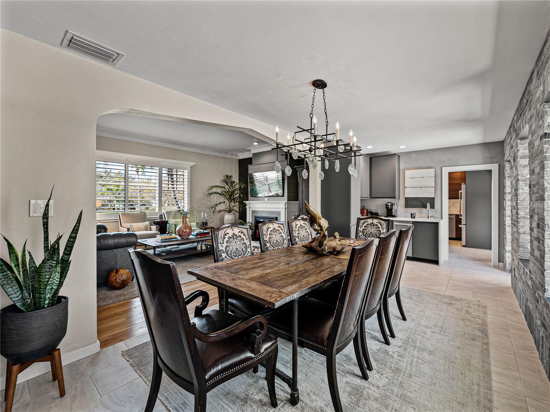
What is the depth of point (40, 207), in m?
1.866
